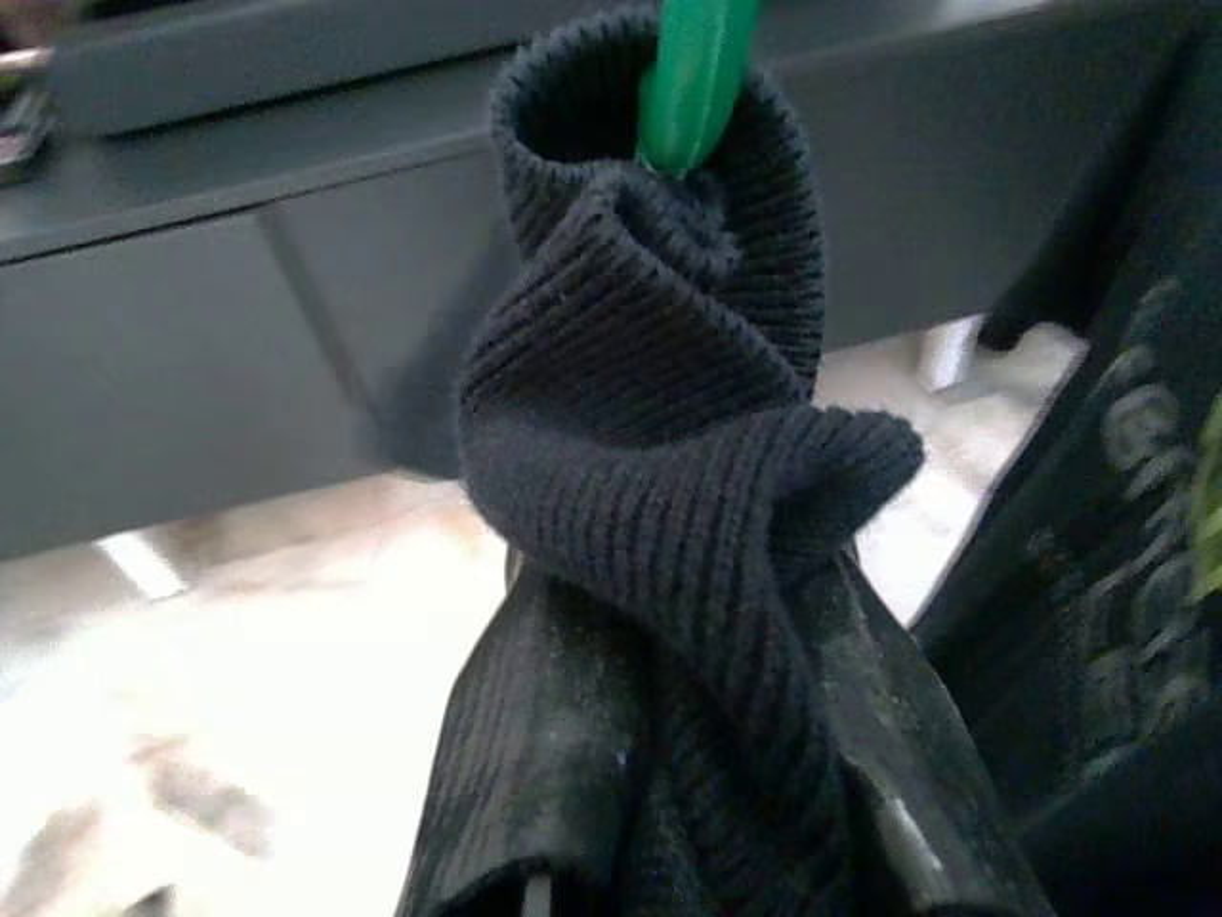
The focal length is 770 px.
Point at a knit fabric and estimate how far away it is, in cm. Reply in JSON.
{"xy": [707, 526], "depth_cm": 5.7}
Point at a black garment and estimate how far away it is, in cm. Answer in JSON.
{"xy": [608, 354], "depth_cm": 7.1}
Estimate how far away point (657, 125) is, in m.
0.071
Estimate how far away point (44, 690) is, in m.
0.945
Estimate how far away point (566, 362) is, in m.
0.072
